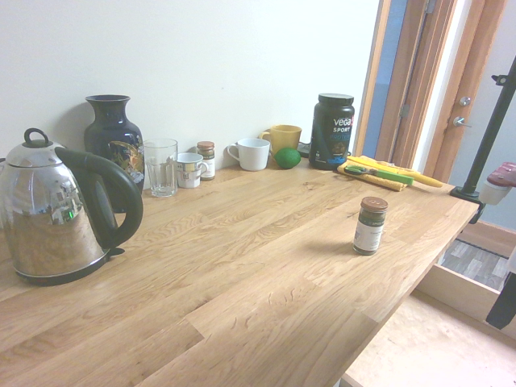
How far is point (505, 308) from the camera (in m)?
0.365
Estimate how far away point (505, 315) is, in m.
0.367
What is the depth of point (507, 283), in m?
0.351
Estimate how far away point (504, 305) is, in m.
0.364
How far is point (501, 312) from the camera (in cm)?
36.9
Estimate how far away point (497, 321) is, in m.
0.378
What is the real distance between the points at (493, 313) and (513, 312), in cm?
2.3
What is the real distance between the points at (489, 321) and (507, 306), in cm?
3.5
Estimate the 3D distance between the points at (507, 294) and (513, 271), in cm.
6.6
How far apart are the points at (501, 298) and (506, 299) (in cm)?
0.5
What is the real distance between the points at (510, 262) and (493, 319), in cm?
11.6
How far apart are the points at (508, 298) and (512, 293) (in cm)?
1.0
